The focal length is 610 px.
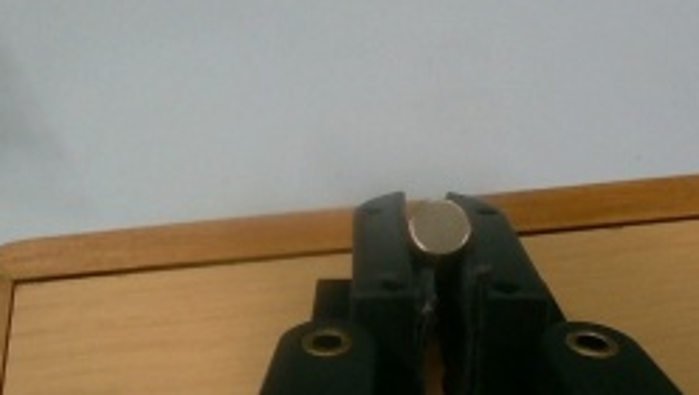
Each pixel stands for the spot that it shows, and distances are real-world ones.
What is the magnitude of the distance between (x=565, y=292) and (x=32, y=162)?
0.187 metres

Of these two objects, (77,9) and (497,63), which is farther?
(77,9)

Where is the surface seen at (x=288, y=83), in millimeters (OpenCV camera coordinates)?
(-23, -43, 237)

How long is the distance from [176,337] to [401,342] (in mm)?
40

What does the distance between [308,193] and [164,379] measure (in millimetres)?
110

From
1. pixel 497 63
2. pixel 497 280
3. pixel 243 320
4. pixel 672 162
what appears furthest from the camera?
pixel 497 63

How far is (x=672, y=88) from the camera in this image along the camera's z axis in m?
0.219

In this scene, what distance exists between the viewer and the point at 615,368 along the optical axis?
65 mm

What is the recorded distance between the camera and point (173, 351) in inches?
3.79

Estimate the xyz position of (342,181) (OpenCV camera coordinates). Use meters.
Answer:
(-0.002, -0.005, 0.201)

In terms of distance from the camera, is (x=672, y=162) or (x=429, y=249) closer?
(x=429, y=249)

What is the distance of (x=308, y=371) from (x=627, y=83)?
0.651 feet

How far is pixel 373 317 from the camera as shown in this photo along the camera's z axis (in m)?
0.076

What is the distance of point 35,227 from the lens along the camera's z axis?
0.199 m

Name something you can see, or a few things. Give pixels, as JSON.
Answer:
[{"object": "small pale round knob", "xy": [438, 224]}]

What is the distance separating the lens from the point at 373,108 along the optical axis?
224mm

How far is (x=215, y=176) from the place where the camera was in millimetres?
208

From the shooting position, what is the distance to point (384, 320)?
0.248 ft
